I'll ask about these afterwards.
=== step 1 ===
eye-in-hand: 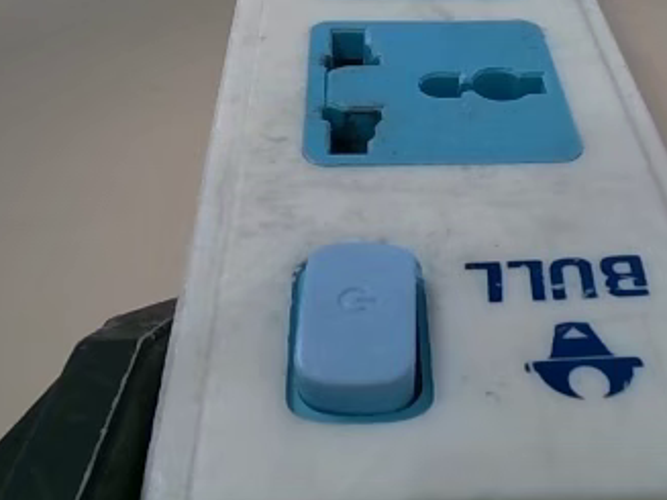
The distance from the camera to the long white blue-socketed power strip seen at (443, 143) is 9.2 cm.
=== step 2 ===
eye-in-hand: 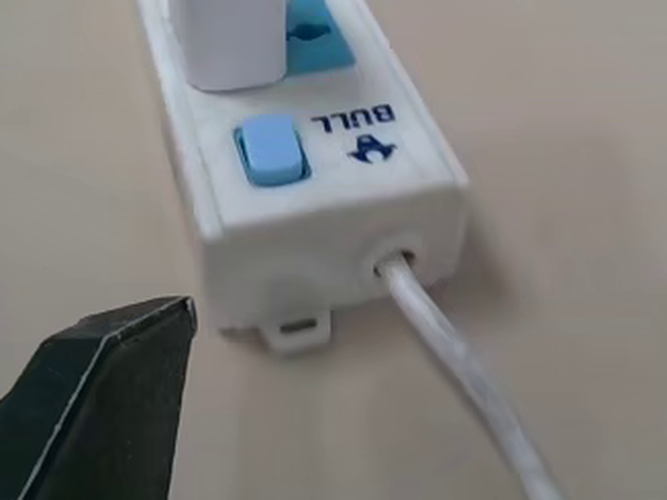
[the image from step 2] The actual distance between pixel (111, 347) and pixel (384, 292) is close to 11.0 cm.
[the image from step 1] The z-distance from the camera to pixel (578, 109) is 9.7 cm.
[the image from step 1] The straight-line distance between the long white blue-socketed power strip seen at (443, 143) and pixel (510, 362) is 3.2 cm.
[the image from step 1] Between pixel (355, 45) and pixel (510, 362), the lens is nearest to pixel (510, 362).
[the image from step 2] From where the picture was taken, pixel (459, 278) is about 19.1 cm away.
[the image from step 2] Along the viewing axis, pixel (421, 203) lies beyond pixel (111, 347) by 9.0 cm.
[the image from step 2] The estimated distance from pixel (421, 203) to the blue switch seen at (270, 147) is 3.3 cm.
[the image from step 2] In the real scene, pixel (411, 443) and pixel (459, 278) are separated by 4.5 cm, point to point.
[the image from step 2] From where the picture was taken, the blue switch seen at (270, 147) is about 16.6 cm away.
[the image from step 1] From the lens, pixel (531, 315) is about 7.2 cm away.
